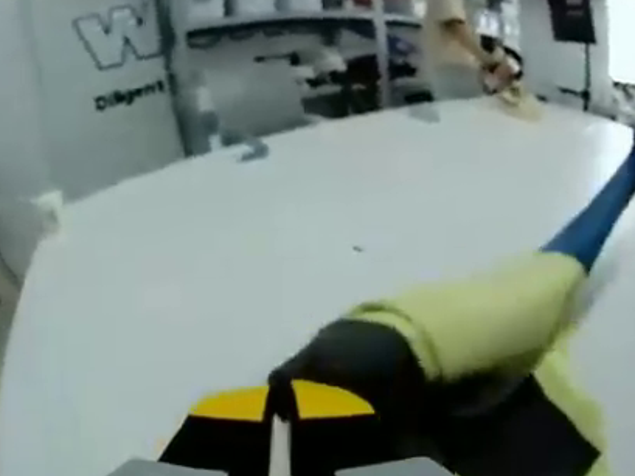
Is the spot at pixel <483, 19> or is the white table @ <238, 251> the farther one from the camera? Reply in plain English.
Between the spot at pixel <483, 19> and the white table @ <238, 251>, the more distant from the lens is the spot at pixel <483, 19>.
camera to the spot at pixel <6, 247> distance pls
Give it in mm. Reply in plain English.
In this image, the depth of the spot at pixel <6, 247> is roughly 1571mm.
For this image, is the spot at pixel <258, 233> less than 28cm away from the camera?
no
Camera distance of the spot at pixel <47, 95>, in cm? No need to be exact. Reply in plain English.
The spot at pixel <47, 95> is at a depth of 155cm.
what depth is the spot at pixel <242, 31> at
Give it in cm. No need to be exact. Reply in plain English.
From the viewpoint of this photo, the spot at pixel <242, 31> is 220cm away.
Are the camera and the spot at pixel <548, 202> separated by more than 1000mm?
no
